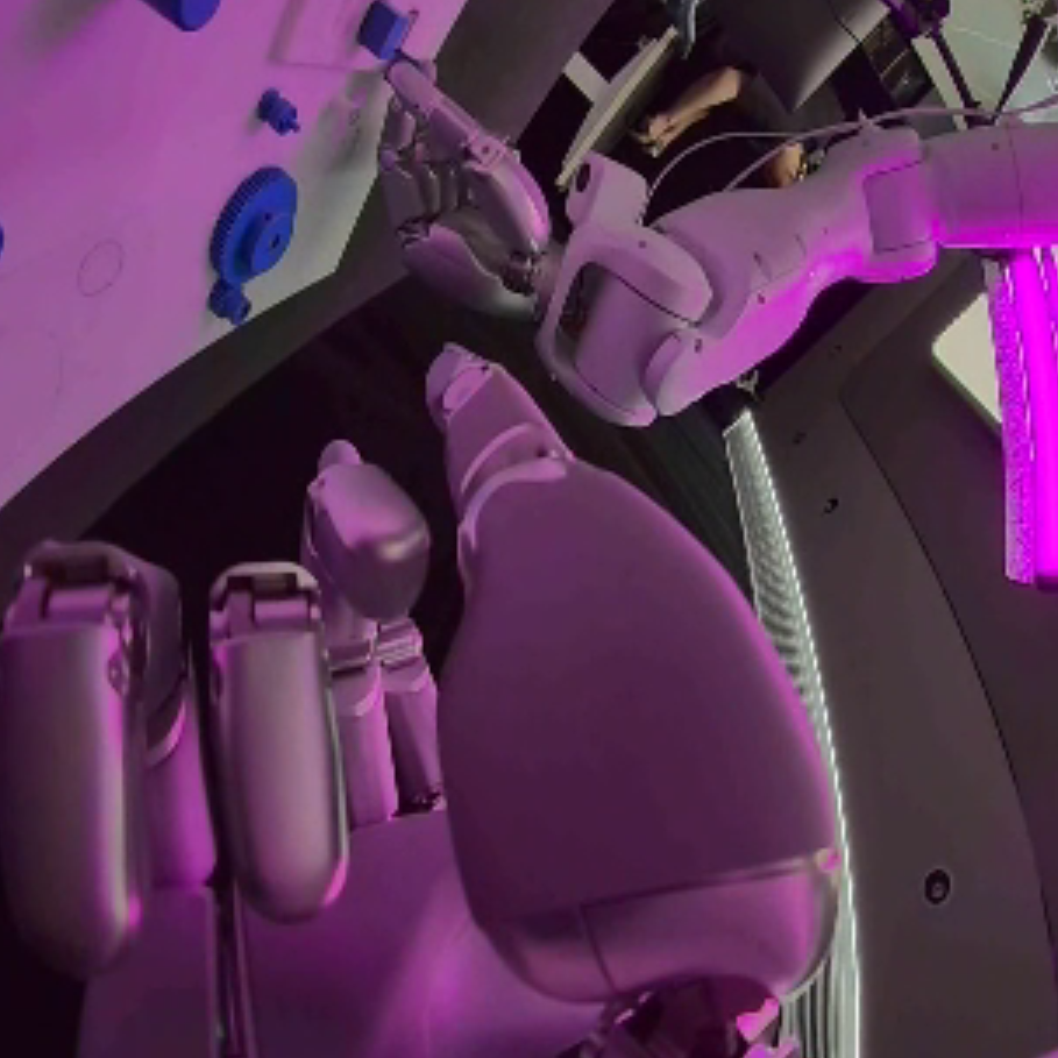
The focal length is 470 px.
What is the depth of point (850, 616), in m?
1.398
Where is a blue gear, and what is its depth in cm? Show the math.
Location: (260, 228)
Edge pixels: (213, 313), (283, 173)
Size in pixels = √((283 - 213)² + (313 - 173)²) = 157 px
Real size ≈ 7.8 cm
Depth = focal length × real size / size in pixels = 470 × 7.8 / 157 = 23.4 cm
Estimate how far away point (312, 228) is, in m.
0.307
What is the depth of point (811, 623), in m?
1.535
